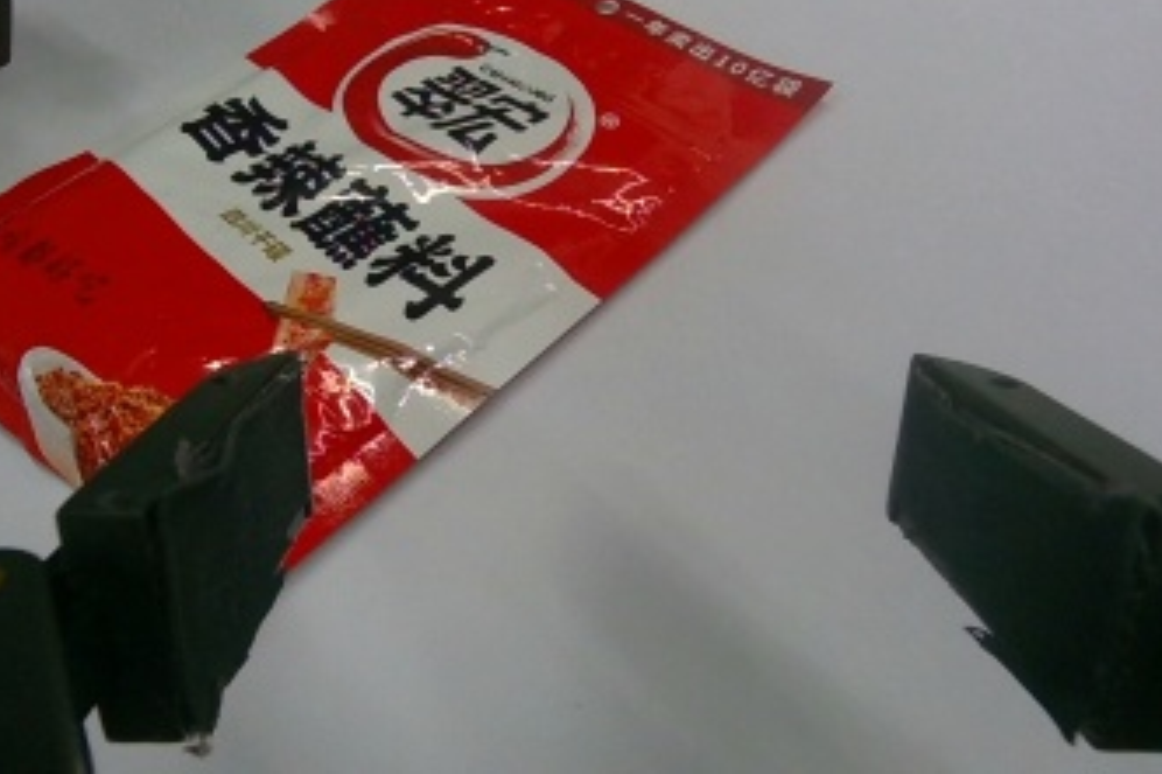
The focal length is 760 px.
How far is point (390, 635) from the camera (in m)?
0.149
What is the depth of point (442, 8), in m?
0.255
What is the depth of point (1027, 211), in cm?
19.7
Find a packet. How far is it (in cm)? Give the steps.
Location: (456, 152)
Endpoints: (12, 433), (743, 54)
Apparent size = √((743 − 12)² + (433 − 54)²) = 823 px
Physical size ≈ 22.5 cm
Distance from the camera = focal length × physical size / apparent size = 760 × 22.5 / 823 = 20.8 cm
